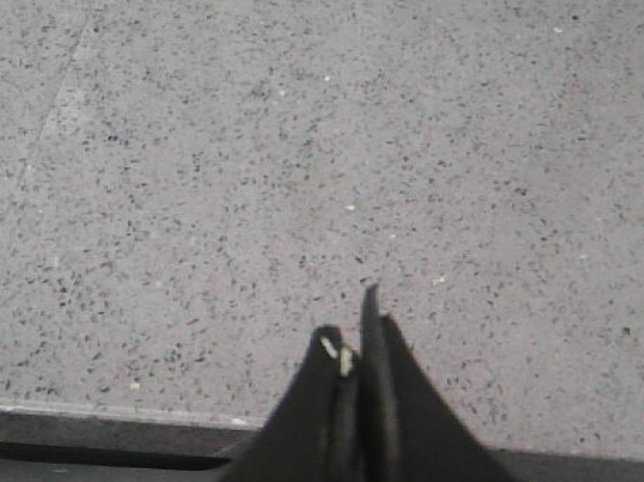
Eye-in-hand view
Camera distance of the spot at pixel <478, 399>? 23.7 cm
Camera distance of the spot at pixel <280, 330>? 24.5 cm
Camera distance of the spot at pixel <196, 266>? 25.6 cm
